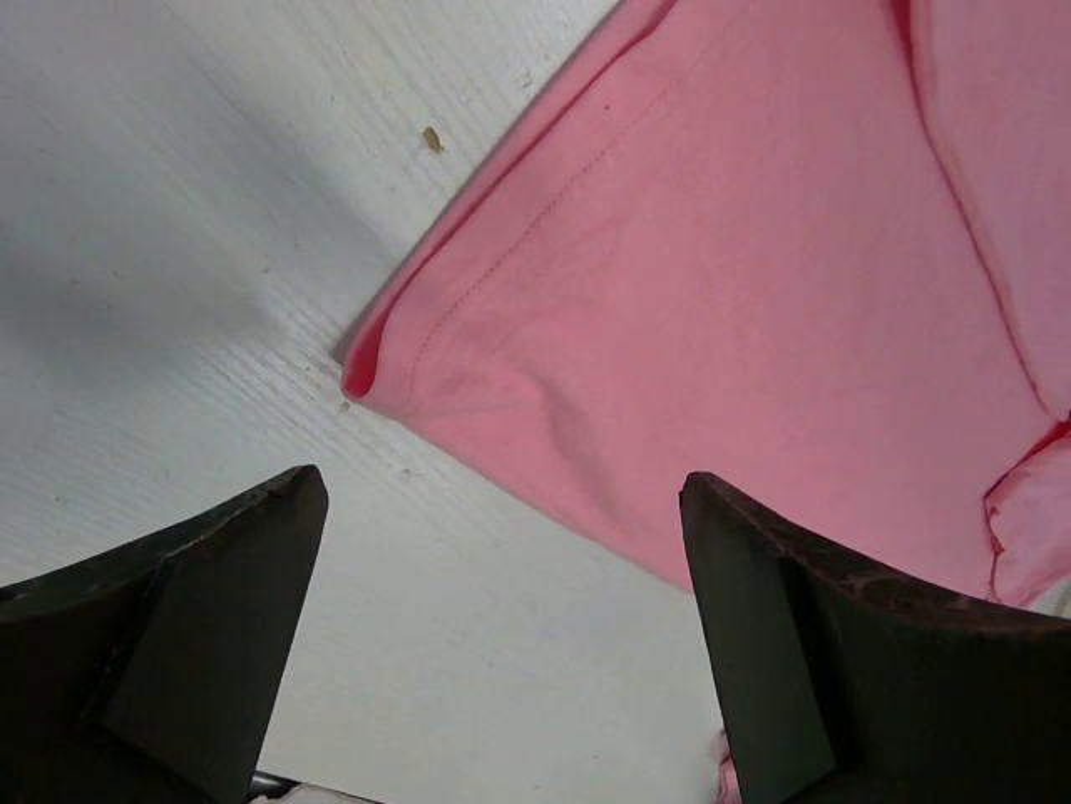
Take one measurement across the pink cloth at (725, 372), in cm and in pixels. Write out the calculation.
True span ≈ 21.1 cm
Edge pixels: (618, 552), (909, 68)
Span in pixels = √((909 - 618)² + (552 - 68)²) = 565 px
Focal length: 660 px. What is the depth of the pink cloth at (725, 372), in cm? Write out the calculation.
Depth = focal length × true span / span in pixels = 660 × 21.1 / 565 = 24.6 cm
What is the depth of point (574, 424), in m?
0.24
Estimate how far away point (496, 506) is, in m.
0.24
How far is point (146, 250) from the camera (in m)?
0.15
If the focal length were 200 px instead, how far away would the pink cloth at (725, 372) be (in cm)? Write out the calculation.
Depth = focal length × true span / span in pixels = 200 × 21.1 / 565 = 7.5 cm
